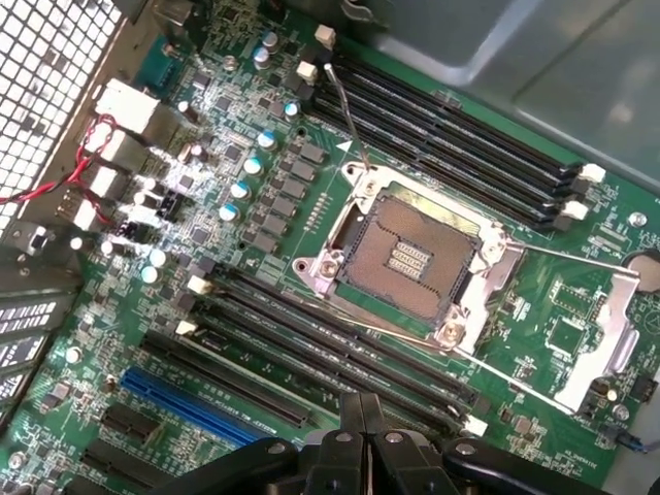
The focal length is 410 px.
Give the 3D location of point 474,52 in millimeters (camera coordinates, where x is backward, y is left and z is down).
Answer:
(-186, -67, -92)

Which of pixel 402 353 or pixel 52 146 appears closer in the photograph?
pixel 52 146

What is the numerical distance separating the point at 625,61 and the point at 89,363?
0.272 m

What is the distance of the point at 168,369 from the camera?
0.208 meters

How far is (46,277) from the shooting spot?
19.0cm

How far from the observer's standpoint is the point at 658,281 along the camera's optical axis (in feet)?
0.680

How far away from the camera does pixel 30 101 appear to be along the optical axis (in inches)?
5.97

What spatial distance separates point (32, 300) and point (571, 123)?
0.263 m

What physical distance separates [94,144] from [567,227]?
224mm

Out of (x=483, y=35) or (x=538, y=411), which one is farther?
(x=538, y=411)

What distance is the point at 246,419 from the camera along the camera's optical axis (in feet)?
0.679

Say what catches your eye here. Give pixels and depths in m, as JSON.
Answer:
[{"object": "empty processor socket", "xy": [406, 249], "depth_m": 0.211}]

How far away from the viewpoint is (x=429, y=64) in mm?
211

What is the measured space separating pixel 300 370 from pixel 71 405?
11.9 centimetres

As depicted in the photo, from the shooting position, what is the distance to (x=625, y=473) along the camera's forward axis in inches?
8.21

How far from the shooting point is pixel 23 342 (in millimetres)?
186

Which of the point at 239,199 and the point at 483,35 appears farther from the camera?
the point at 239,199

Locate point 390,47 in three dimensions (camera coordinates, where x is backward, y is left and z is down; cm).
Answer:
(-21.2, -3.2, -10.7)
